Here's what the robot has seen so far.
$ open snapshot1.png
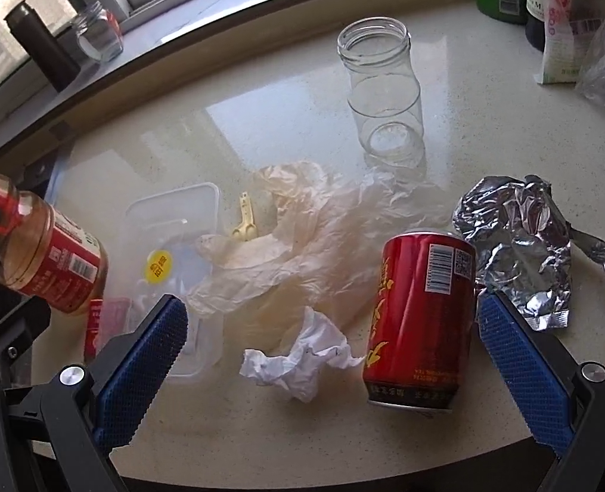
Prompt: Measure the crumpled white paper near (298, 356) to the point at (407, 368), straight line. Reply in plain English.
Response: About 7.1 centimetres apart.

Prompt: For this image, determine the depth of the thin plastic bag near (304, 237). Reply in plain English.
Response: The depth is 28.1 centimetres.

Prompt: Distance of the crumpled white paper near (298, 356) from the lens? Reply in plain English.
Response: About 22.7 centimetres.

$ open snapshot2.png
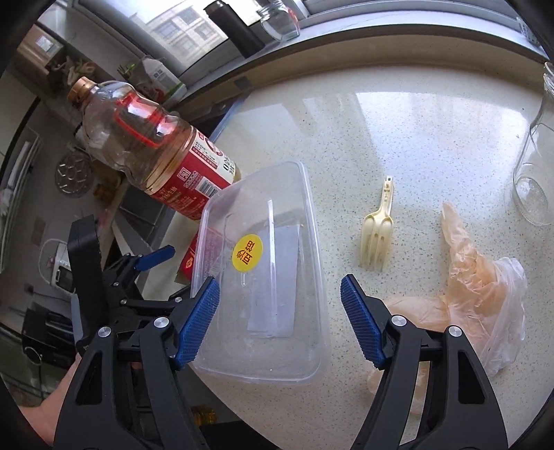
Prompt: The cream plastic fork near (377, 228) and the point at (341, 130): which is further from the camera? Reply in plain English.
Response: The point at (341, 130) is more distant.

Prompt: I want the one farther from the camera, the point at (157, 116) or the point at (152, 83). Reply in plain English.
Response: The farther one is the point at (152, 83).

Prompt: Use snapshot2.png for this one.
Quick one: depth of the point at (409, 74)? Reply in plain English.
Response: About 19.9 centimetres from the camera.

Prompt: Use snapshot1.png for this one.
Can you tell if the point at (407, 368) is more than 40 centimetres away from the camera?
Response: No

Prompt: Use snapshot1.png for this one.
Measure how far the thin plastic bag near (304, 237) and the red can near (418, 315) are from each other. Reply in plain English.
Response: Best guess: 11.5 centimetres.

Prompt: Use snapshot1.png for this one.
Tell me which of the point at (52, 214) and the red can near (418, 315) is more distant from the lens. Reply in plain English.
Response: Probably the point at (52, 214).

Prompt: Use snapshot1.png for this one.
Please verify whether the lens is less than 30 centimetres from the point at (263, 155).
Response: No

